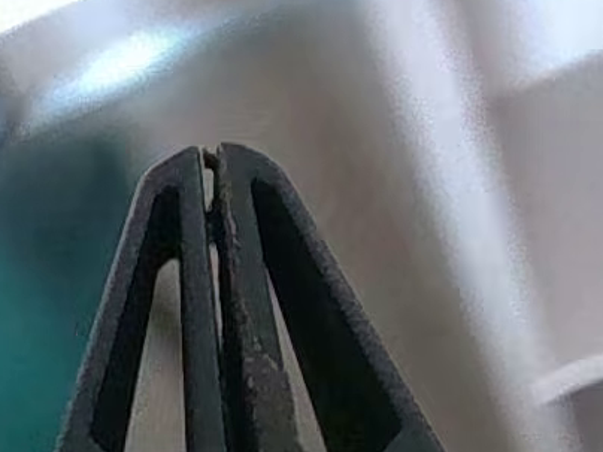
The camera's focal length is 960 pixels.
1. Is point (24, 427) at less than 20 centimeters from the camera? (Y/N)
N
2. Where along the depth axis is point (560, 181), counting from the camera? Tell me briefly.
About 74.3 centimeters.
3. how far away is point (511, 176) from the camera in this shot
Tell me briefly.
Its depth is about 76.4 centimeters.
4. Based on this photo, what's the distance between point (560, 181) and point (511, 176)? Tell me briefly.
Approximately 3.7 centimeters.
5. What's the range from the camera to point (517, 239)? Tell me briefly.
Looks like 70.9 centimeters.
